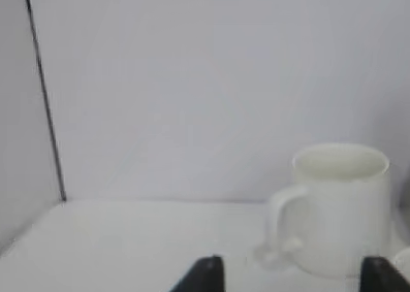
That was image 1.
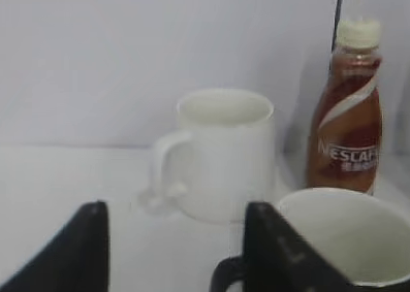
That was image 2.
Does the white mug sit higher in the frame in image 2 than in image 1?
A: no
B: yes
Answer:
B
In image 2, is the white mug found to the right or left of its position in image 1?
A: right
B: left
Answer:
B
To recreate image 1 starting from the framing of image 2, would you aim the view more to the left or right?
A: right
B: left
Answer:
B
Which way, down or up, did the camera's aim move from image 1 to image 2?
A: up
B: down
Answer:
B
